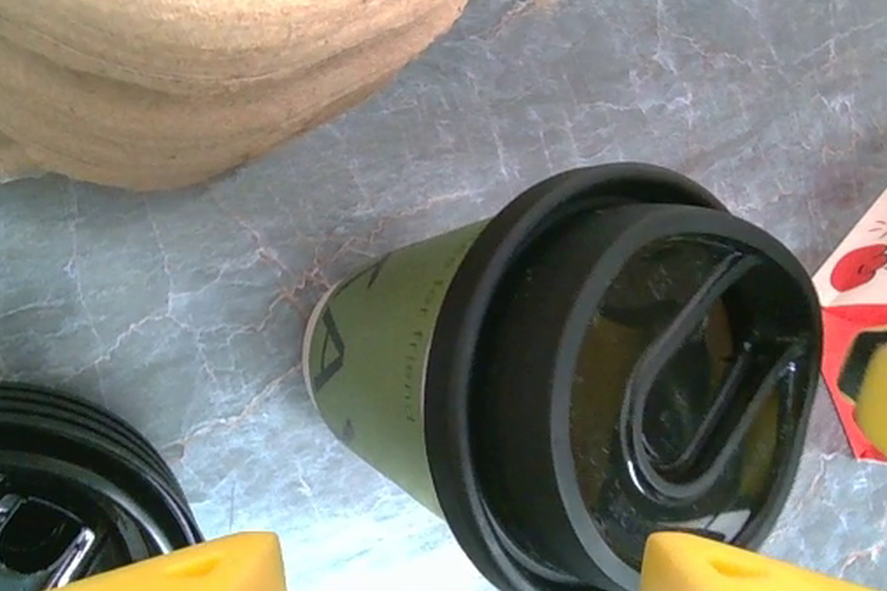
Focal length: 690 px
If the takeout coffee at (400, 393) were picked up and set down at the pulp cup carriers at (200, 27), it would have traveled across the image to the left.
In this shot, the vertical image direction of the pulp cup carriers at (200, 27) with respect to the takeout coffee at (400, 393) is up.
the takeout coffee at (400, 393) is the destination; in depth from the camera, the pulp cup carriers at (200, 27) goes farther
